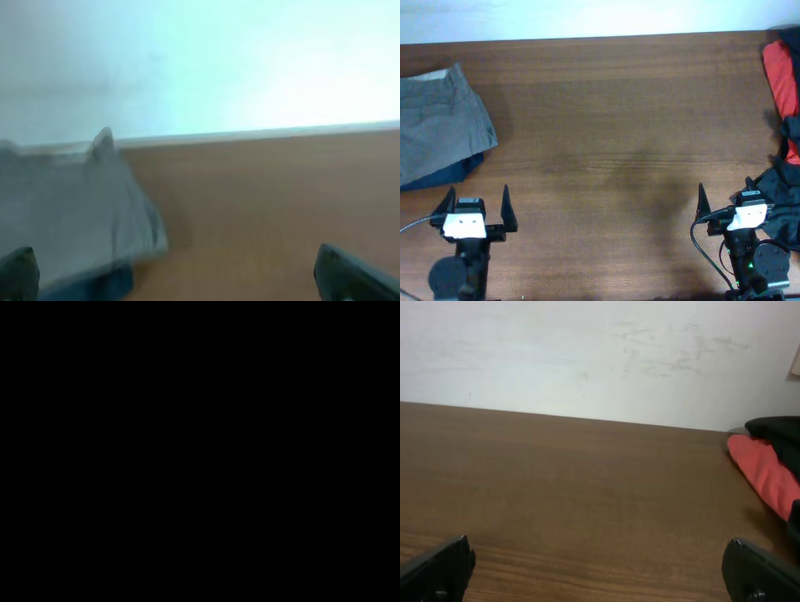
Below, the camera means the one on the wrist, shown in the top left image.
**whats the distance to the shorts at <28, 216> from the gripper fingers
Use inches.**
10.6

